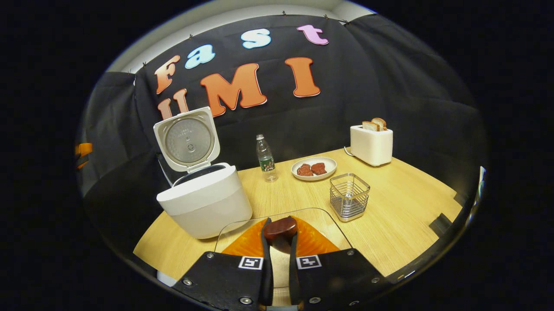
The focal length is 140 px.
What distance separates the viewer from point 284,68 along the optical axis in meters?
0.657

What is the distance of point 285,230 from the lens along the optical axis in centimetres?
9.3

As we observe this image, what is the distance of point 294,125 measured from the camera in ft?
2.599

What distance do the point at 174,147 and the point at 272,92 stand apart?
0.605 metres

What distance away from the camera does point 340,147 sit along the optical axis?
2.777 ft

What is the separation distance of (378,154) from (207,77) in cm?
103.4

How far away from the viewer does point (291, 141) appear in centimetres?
82.7

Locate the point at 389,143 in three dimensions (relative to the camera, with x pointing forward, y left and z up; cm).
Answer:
(43.7, -46.2, 7.1)

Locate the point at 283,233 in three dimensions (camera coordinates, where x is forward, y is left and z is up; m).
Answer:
(0.092, -0.004, -0.064)

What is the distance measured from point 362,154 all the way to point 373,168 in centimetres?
9.8

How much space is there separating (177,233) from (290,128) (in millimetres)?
816

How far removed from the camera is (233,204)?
1.007 feet

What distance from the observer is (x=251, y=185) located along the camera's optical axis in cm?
62.0

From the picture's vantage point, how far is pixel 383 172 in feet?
1.426

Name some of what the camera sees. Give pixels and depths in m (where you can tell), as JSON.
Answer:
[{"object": "water bottle", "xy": [265, 158]}, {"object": "dark wooden spoon", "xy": [280, 235], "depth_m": 0.091}, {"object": "wooden table", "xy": [403, 207]}, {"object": "white rice cooker", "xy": [205, 200], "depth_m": 0.260}, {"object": "wire chopstick holder", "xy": [349, 196]}, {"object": "clear glass dish", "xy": [330, 222]}]

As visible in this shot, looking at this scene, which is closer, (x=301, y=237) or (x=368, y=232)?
(x=301, y=237)

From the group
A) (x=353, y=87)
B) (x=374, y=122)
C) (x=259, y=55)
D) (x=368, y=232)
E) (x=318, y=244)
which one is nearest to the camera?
(x=318, y=244)

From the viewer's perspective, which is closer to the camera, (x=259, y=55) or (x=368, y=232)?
(x=368, y=232)
